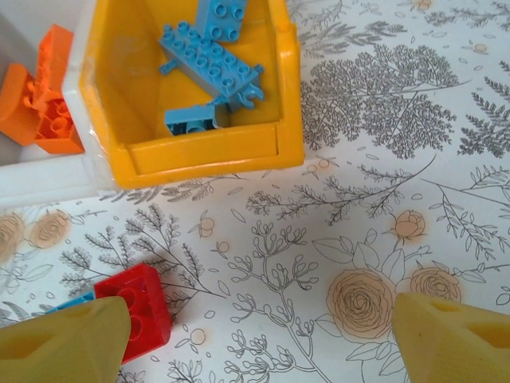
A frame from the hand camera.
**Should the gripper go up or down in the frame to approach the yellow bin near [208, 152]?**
up

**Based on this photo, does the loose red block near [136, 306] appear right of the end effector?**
No

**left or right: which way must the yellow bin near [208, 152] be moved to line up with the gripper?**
right

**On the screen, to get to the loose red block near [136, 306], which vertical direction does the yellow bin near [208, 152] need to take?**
down

